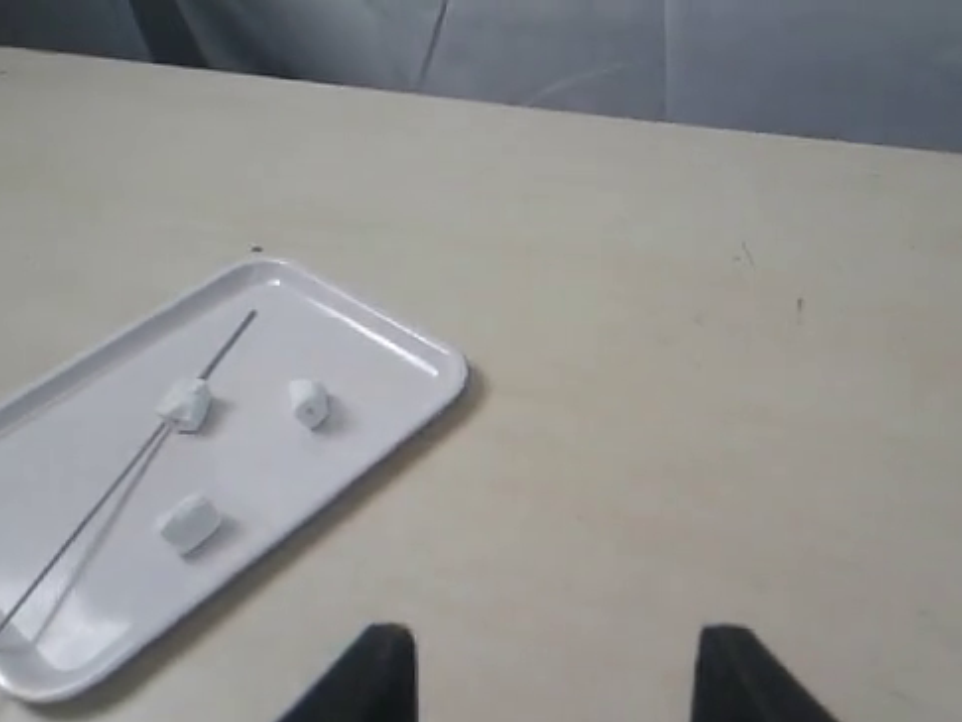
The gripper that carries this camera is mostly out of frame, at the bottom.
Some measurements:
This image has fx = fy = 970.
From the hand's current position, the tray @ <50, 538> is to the left.
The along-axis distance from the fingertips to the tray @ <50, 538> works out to 33.0 cm.
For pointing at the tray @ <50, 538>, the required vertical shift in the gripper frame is down.
